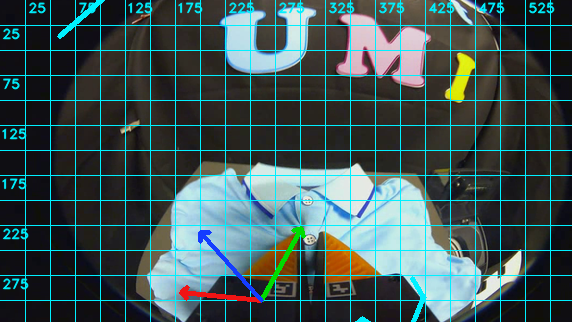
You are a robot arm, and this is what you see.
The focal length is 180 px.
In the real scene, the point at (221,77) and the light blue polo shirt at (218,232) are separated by 0.609m, point to point.
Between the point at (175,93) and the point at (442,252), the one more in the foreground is the point at (442,252).
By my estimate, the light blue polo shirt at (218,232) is 0.151m from the camera.
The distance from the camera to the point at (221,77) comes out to 0.552m.
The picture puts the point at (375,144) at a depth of 0.709m.
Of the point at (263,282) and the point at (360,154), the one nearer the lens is the point at (263,282).
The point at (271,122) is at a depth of 0.680m.
